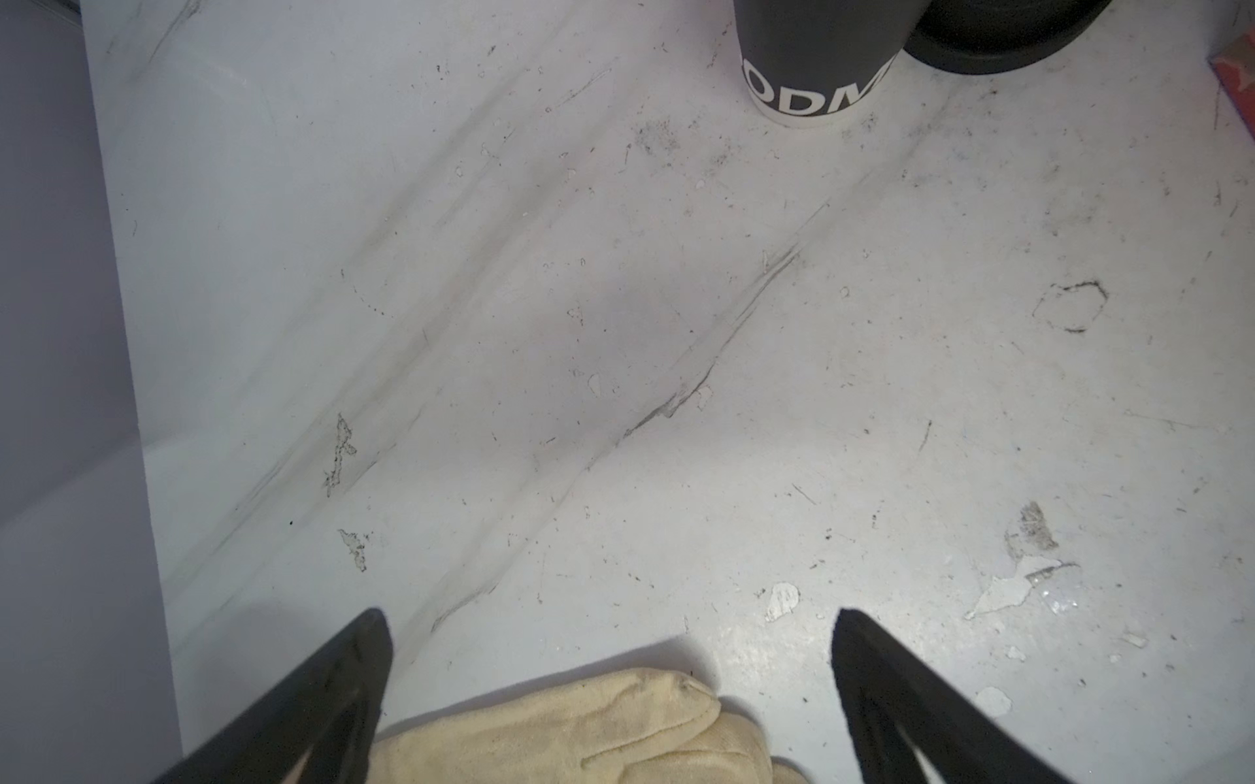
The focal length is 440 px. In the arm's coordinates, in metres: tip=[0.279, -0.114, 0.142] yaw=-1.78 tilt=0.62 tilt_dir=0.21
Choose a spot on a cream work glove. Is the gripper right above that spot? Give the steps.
Cream work glove: at (577, 719)
Going straight down, the gripper lands at: (685, 522)
Error right in the picture ≈ -0.054 m
Error up in the picture ≈ -0.092 m
Picture right, in the arm's axes = (cos(yaw), sin(yaw)) = (cos(-1.78), sin(-1.78)) = (-0.208, -0.978)
Picture up, in the arm's axes = (-sin(yaw), cos(yaw)) = (0.978, -0.208)
Move = error right × picture right + error up × picture up = -0.054 × (-0.208, -0.978) + (-0.092) × (0.978, -0.208) = (-0.079, 0.072) m
New position = tip + move = (0.279, -0.114) + (-0.079, 0.072) = (0.200, -0.042) m
Distance to move = √((-0.079)² + 0.072²) = 0.107 m
Lined up (within 0.02 m)? 0.107 ≥ 0.02, so no
